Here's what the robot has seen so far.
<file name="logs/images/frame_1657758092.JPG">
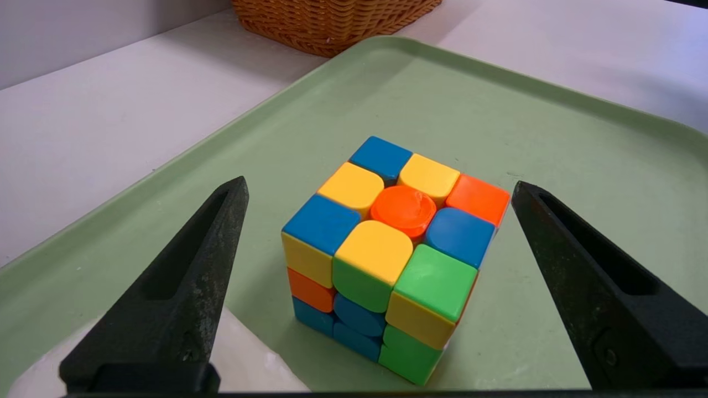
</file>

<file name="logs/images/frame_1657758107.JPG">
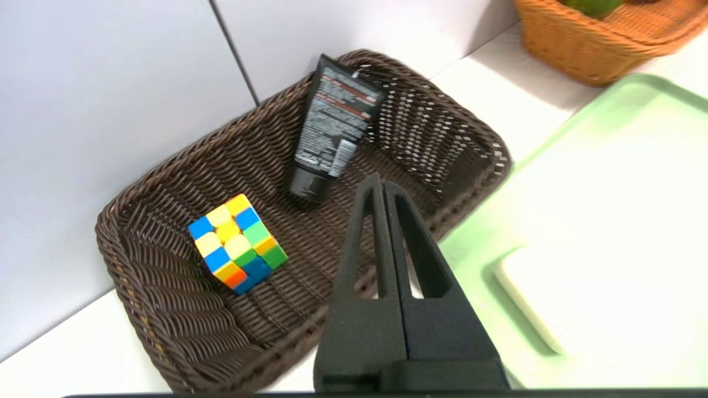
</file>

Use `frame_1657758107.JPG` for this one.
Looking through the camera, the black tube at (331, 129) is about 33.6 cm away.
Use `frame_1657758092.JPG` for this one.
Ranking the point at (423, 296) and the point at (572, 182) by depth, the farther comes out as the point at (572, 182).
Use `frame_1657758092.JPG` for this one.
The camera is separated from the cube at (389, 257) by 9.8 cm.
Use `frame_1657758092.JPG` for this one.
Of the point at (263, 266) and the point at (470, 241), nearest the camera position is the point at (470, 241).
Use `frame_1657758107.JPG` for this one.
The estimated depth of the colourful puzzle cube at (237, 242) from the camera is 29.7 cm.
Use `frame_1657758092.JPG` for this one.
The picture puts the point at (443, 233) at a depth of 10.5 cm.
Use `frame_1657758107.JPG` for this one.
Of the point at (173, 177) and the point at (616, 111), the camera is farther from the point at (616, 111).
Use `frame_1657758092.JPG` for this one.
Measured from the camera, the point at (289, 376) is 10.3 cm away.
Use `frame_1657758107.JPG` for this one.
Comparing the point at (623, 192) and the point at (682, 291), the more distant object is the point at (623, 192).
